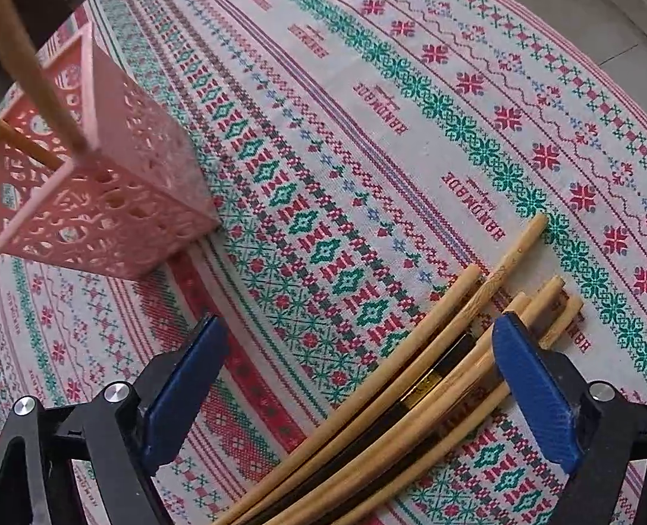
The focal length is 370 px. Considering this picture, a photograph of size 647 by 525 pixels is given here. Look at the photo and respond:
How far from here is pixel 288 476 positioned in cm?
15.4

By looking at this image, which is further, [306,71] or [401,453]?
[306,71]

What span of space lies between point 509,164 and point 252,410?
174 millimetres

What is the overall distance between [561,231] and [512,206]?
2.8 cm

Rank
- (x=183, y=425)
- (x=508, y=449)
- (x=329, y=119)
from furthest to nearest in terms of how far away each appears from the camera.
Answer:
(x=329, y=119)
(x=508, y=449)
(x=183, y=425)

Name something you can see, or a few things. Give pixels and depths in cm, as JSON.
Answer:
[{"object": "patterned tablecloth", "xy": [421, 70], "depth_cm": 17.7}, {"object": "pink basket", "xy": [124, 189], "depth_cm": 11.7}]

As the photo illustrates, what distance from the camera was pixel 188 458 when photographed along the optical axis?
170 mm

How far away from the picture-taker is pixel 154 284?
191mm

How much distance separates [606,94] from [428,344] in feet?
0.577

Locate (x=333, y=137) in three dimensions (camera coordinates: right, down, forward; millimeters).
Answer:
(5, -64, 181)

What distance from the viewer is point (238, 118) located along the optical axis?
19.6 cm

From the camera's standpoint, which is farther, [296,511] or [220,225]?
[220,225]

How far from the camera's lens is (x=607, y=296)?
0.138 metres

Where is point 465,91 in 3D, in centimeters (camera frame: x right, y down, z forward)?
(7.5, -9.1, 16.9)

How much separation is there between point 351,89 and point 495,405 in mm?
175

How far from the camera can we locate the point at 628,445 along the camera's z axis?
0.046 meters

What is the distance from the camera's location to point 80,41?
4.26 inches

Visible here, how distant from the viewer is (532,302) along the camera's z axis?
141mm
